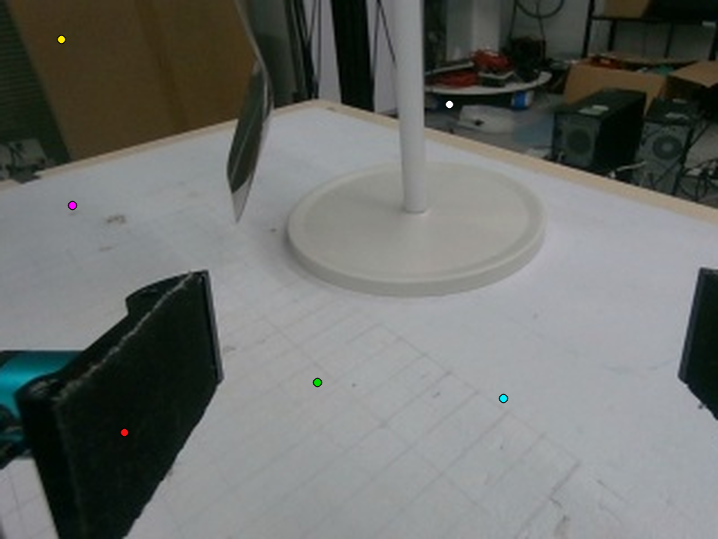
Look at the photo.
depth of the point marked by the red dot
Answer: 6.3 cm
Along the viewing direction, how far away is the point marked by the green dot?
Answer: 26.7 cm
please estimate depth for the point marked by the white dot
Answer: 292.6 cm
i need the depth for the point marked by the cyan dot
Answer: 24.3 cm
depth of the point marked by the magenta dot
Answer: 50.3 cm
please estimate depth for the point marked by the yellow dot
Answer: 156.2 cm
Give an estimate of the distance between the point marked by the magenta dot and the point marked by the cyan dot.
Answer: 45.9 cm
